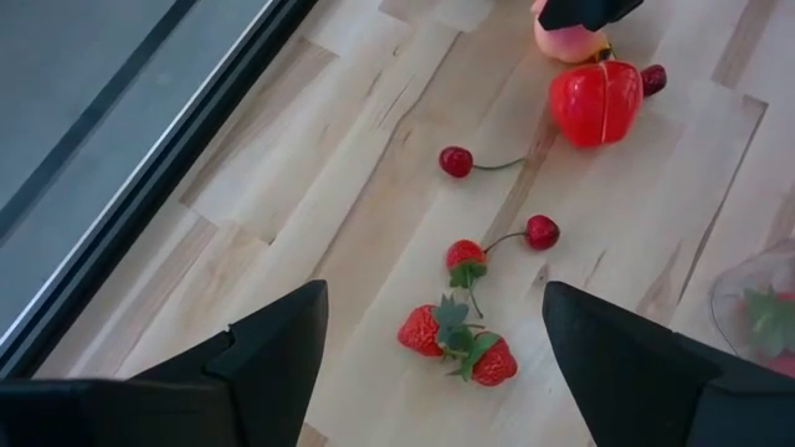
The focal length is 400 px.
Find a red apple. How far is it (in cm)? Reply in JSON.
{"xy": [598, 101], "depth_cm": 26.0}
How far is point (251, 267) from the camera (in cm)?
29.7
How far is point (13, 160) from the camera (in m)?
1.431
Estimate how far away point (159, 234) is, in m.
0.311
